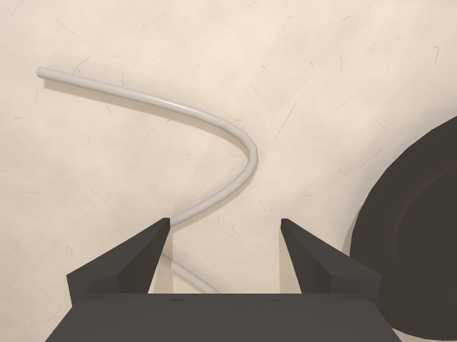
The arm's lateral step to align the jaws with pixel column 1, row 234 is 17 centimeters to the left.
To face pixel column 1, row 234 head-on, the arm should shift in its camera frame down.
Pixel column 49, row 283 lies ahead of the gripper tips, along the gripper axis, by 1 centimeter.
